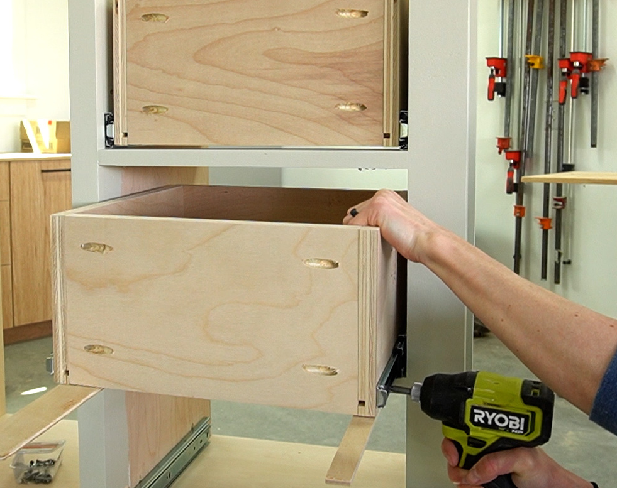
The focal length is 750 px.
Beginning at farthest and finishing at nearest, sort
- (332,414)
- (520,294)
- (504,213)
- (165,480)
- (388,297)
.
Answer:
(504,213) → (332,414) → (165,480) → (388,297) → (520,294)

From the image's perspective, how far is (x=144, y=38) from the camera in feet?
4.02

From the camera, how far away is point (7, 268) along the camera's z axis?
11.5 feet

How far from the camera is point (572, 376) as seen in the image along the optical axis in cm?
81

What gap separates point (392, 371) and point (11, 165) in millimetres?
2825

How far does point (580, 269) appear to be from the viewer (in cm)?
367

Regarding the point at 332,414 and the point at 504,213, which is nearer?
the point at 332,414

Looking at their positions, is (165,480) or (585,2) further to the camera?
(585,2)

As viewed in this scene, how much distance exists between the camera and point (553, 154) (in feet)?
12.0

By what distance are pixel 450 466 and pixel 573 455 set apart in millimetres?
1715

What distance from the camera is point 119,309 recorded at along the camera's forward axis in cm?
109

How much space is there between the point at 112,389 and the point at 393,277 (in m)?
0.55

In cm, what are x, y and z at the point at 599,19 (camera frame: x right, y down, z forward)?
(136, -105, 348)

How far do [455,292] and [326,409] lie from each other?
24 centimetres

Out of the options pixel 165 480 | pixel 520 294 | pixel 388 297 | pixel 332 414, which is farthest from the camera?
pixel 332 414

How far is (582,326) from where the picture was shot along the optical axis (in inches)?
31.9

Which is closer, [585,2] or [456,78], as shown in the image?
[456,78]

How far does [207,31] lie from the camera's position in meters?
1.18

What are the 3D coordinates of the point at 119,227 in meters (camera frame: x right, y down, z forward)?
(-0.27, -0.02, 1.06)

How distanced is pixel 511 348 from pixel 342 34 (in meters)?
0.53

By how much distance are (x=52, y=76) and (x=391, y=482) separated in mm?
3557

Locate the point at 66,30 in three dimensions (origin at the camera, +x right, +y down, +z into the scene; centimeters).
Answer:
(-139, -123, 431)

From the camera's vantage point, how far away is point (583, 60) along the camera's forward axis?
3.38 m
